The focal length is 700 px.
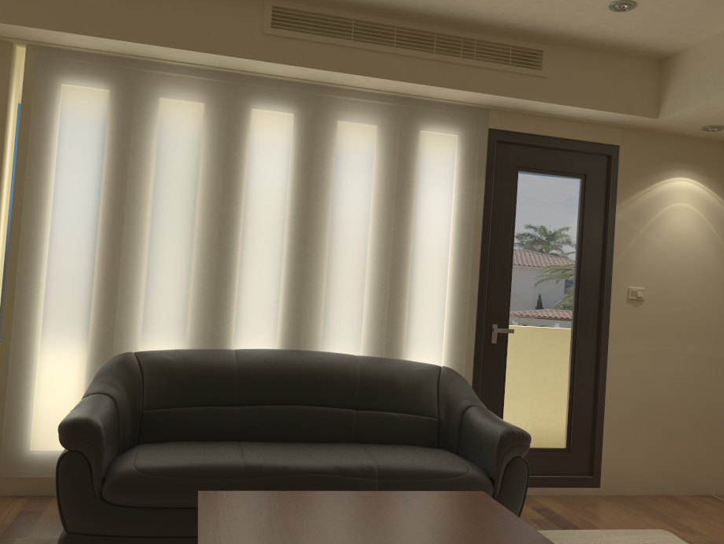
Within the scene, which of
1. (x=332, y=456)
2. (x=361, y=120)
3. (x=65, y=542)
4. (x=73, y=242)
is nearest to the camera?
(x=65, y=542)

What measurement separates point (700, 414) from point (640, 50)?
2624mm

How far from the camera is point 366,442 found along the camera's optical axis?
4024mm

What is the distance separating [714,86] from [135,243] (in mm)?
3599

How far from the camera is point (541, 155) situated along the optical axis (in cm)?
484

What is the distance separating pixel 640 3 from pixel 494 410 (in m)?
2.66

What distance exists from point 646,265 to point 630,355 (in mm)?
654

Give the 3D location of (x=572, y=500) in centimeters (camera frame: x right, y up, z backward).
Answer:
(142, -154, -469)

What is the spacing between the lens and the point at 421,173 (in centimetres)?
460

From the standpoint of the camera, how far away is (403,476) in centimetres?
346

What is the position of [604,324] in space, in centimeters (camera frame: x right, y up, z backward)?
(171, -37, -491)

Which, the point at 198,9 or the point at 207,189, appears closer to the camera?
the point at 198,9

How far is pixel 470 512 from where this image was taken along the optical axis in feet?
8.81

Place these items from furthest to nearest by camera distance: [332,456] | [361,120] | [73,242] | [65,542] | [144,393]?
[361,120], [73,242], [144,393], [332,456], [65,542]

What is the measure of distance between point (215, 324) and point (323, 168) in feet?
3.89

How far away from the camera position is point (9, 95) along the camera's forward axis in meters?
4.07

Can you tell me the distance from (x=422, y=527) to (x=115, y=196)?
274 cm

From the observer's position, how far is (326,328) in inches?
175

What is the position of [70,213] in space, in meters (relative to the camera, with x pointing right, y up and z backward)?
(-1.70, 0.34, -4.11)

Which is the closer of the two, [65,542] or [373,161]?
[65,542]

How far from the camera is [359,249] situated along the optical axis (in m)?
4.49

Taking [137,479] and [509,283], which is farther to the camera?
[509,283]

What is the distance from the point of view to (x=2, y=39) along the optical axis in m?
4.01
